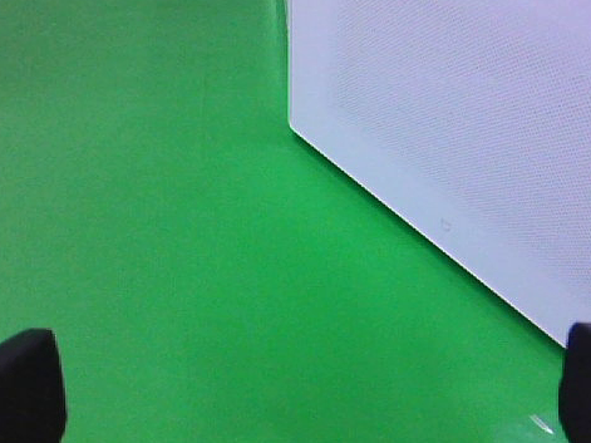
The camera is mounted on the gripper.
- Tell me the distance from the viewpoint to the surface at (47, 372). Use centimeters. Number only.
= 11.5
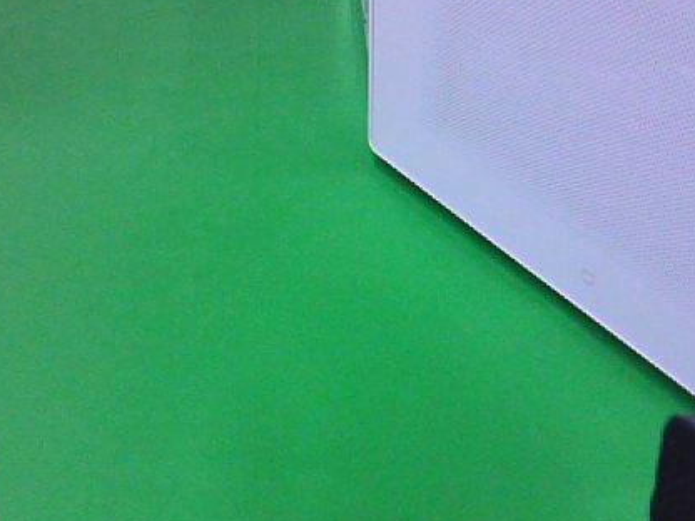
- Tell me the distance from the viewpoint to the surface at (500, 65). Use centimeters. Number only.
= 39.8
